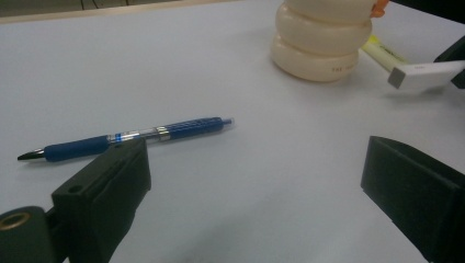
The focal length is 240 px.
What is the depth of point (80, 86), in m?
0.23
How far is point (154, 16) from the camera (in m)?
0.36
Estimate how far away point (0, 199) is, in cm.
14.3
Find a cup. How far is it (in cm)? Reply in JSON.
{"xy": [321, 42], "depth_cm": 23.1}
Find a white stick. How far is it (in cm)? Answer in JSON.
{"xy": [426, 75], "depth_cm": 23.3}
